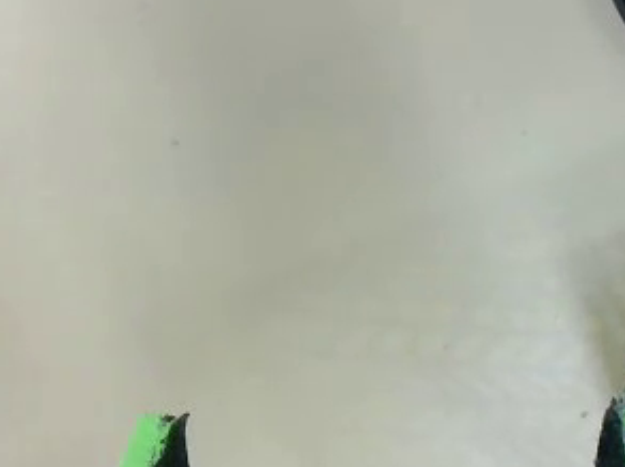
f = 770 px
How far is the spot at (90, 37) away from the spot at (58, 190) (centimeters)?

Looks like 7.2 centimeters.

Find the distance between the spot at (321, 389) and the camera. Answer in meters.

Estimated at 0.337 meters.

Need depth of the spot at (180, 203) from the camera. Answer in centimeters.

It's about 34.0 centimeters away.

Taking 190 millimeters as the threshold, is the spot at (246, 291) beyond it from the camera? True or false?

true

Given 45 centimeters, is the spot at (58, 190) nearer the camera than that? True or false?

true

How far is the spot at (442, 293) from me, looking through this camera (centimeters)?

33.1 centimeters.

